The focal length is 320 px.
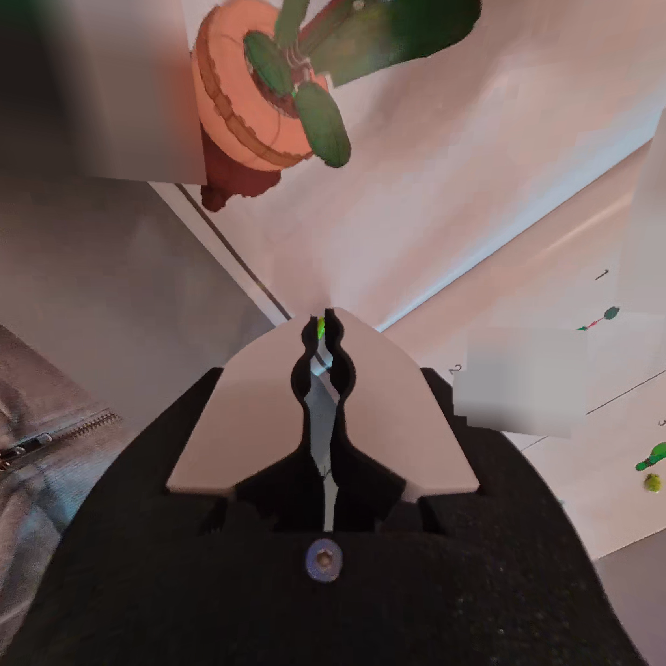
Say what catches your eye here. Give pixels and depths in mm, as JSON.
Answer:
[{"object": "terracotta-coloured pot", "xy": [234, 97], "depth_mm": 120}, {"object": "open instruction booklet", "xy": [521, 249], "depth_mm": 135}]

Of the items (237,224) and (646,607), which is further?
(646,607)

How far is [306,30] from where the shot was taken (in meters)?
0.114

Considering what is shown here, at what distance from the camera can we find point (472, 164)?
0.124m

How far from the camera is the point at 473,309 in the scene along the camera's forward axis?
14.3 cm

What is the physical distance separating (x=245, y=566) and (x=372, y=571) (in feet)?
0.063

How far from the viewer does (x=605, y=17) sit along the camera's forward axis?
0.107m

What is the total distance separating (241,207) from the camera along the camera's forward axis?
0.430ft

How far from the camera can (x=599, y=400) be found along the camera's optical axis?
15.7 cm

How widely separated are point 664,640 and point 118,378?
1.242ft

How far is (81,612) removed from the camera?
0.045 metres

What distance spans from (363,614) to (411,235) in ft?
0.404

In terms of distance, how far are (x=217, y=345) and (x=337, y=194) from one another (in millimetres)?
86

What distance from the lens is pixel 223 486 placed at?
0.204ft

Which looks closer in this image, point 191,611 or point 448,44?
point 191,611

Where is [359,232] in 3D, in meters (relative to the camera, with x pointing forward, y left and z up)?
(0.133, -0.011, 0.042)

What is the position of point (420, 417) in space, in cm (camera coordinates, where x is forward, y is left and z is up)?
(7.9, -2.2, -2.1)

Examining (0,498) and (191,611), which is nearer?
(191,611)
